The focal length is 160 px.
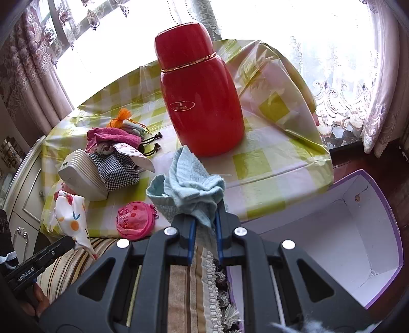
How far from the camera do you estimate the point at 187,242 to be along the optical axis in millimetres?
75

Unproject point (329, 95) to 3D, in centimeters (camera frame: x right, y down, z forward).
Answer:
(67.3, -35.5, 61.4)

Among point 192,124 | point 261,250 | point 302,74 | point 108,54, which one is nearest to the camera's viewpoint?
point 261,250

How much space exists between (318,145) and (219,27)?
25.87 inches

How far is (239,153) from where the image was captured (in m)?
0.286

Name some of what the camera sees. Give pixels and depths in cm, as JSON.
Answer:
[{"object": "red flask", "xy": [201, 102], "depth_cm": 22.3}, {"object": "magenta towel", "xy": [112, 137], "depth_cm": 28.4}, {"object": "pink pouch", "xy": [135, 222], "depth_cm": 22.1}, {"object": "light blue towel", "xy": [192, 184], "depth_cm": 11.0}, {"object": "black-and-white checked cloth", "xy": [115, 168], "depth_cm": 25.0}, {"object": "yellow-checked tablecloth", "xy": [269, 164], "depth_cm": 25.2}]

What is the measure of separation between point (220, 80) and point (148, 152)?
234 millimetres

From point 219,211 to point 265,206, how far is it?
0.446ft

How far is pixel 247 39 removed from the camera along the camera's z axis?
35.3cm

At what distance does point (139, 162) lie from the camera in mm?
280

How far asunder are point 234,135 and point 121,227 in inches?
10.03

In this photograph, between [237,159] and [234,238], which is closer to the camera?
[234,238]

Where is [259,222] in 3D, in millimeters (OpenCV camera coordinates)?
(95, 112, 257)

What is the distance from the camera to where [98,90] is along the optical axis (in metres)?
0.614

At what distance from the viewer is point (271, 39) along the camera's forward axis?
0.504 metres

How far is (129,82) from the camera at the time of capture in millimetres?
574

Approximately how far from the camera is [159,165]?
0.325 m

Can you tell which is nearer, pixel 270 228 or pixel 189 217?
pixel 189 217
